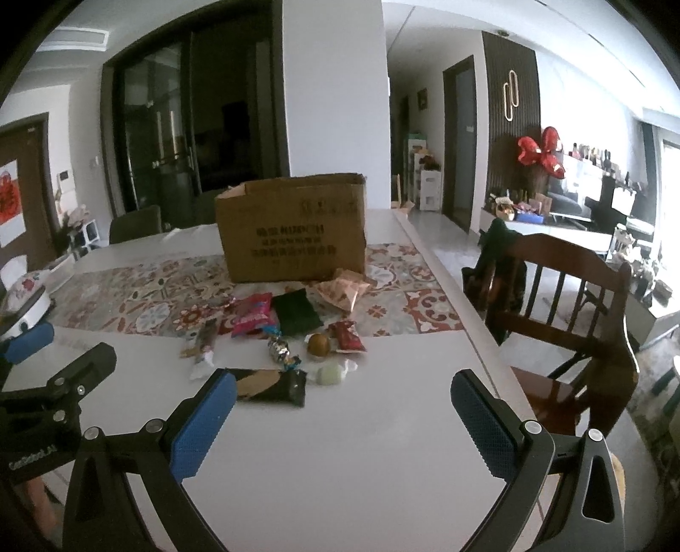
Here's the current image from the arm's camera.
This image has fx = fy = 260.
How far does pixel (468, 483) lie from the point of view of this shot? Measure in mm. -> 145
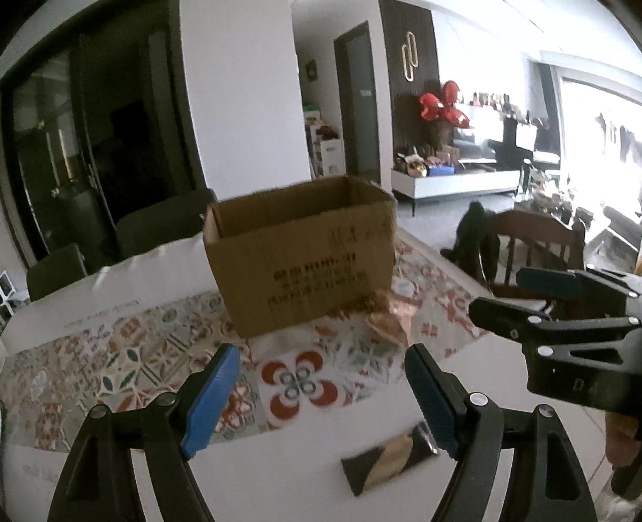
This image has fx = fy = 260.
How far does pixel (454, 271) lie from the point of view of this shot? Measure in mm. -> 410
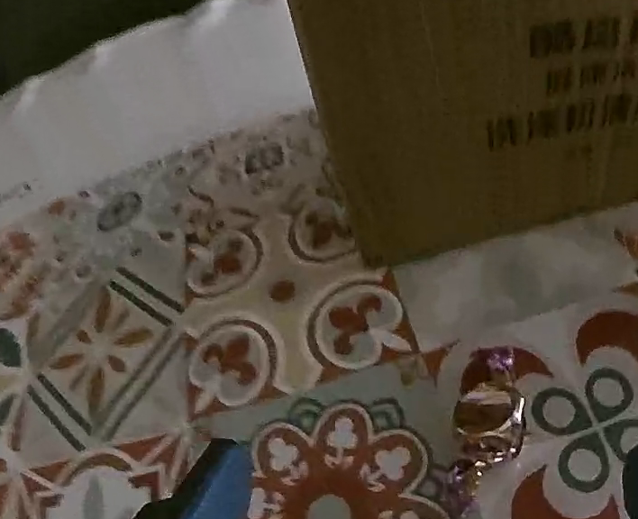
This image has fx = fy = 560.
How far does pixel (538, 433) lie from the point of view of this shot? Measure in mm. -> 159
